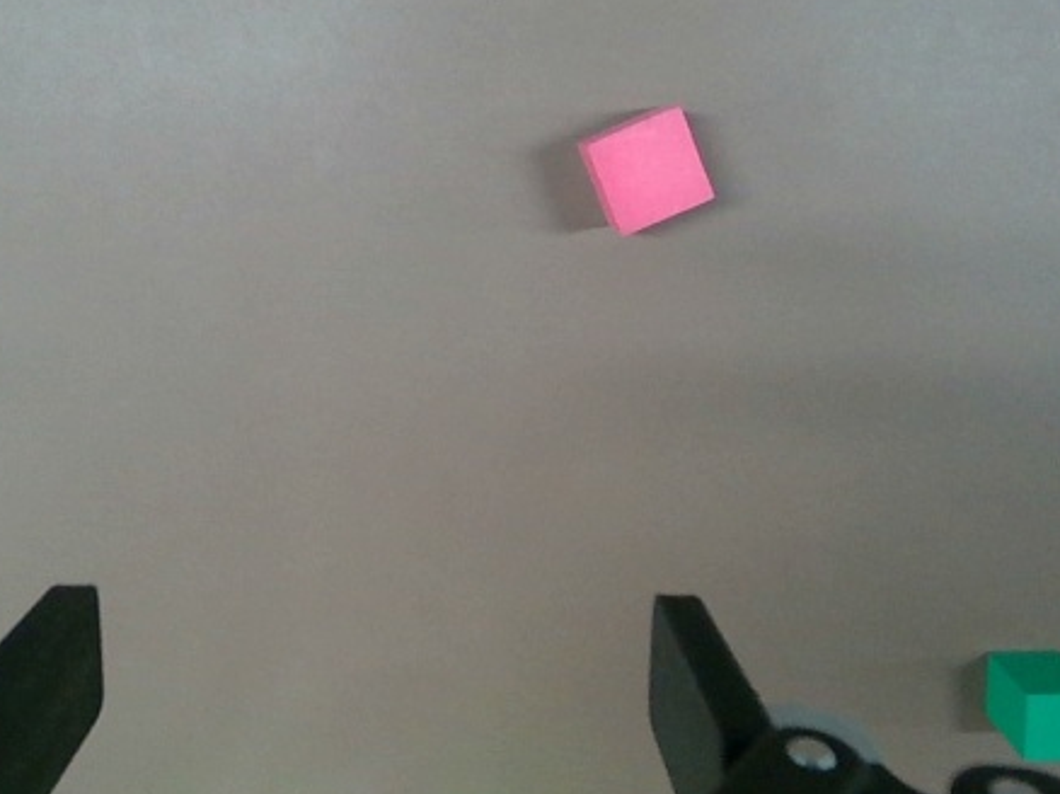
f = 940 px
Would the green cube at [1044, 703] have to move leftward in the picture to reach its centre?
A: no
B: yes
B: yes
If a vertical line is drawn on the image halfway between the green cube at [1044, 703] and the pink cube at [647, 165], is the pink cube at [647, 165] to its left or right?
A: right
B: left
B: left
